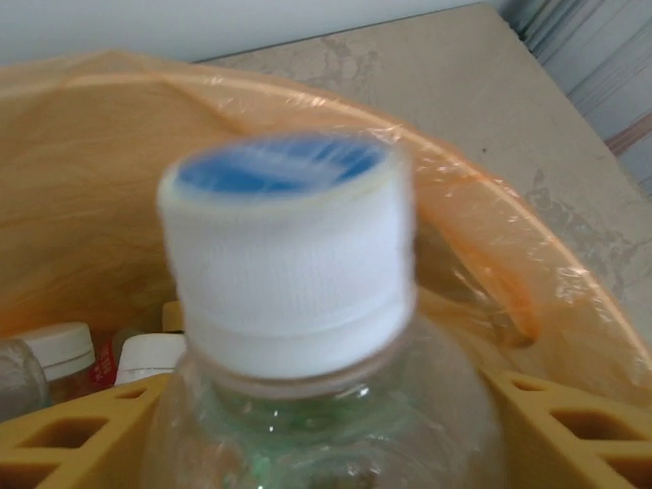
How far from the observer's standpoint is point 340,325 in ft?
0.227

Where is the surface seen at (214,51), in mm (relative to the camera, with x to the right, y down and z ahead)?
(-139, -246, 509)

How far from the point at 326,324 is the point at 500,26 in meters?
0.769

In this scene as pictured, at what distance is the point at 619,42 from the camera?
0.608 meters

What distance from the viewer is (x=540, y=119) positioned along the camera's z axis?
599 mm

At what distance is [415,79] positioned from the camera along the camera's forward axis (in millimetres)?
569

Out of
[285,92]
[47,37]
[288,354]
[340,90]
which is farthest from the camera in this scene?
[340,90]

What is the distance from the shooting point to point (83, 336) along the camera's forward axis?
0.166 metres

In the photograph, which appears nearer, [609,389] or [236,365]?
[236,365]

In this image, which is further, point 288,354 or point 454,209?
point 454,209

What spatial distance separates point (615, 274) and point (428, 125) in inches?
12.41

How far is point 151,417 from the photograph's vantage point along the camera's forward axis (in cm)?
7.6

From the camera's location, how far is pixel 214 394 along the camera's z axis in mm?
74

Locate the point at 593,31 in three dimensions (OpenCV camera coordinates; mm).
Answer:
(437, -339, 632)

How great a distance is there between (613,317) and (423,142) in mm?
79

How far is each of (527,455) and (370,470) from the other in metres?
0.027

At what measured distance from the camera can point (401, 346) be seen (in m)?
0.080

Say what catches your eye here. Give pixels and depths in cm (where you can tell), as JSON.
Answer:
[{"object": "clear plastic bottle", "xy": [326, 409]}, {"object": "orange bag", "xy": [509, 246], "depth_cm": 13.4}]
